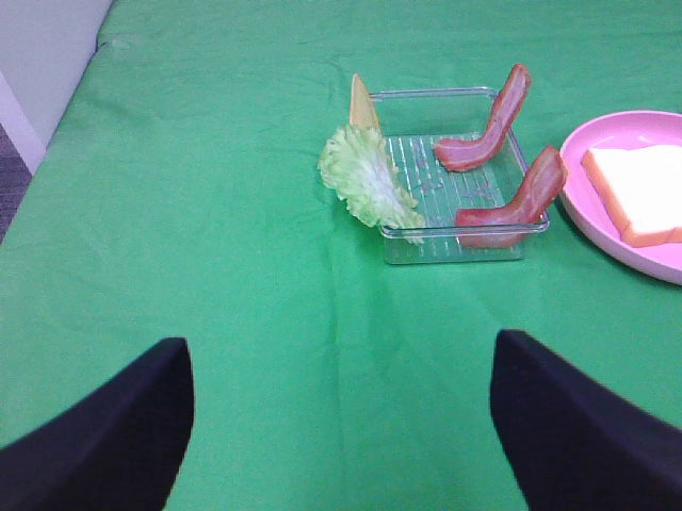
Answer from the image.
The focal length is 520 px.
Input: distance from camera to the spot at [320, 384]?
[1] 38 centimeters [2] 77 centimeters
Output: 1
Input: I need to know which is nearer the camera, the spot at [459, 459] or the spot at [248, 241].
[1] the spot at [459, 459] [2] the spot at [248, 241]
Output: 1
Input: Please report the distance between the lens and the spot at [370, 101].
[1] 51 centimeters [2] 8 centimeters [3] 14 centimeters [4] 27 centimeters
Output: 1
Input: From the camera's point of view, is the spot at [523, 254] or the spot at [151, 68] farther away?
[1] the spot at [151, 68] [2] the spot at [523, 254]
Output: 1
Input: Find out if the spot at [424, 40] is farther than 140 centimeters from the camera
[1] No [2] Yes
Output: 1
